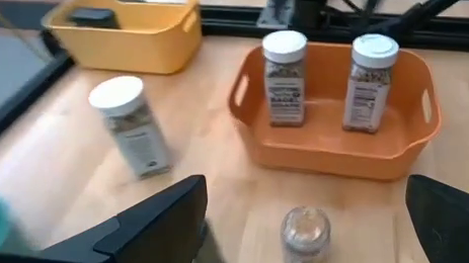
- Find the true width of the white-topped jar at <284, 42>. Tell me briefly.
- Something like 0.042 metres.
- How wide is the white-lidded jar at <116, 97> where the fingers would close on it? Tell me briefly.
- Just about 0.040 metres.
- I'm curious how long the white-lidded jar at <116, 97> is. Tell me briefly.
- It's about 0.109 metres long.
- Can you estimate how long the white-topped jar at <284, 42> is? Tell me briefly.
- Around 0.108 metres long.
- Of the orange tray at <308, 139> and the white-topped jar at <284, 42>, which one is farther from the camera? Tell me briefly.
- The orange tray.
- How far is the white-lidded jar at <116, 97> from where the picture was taken? Tell me briefly.
- 0.295 metres, roughly.
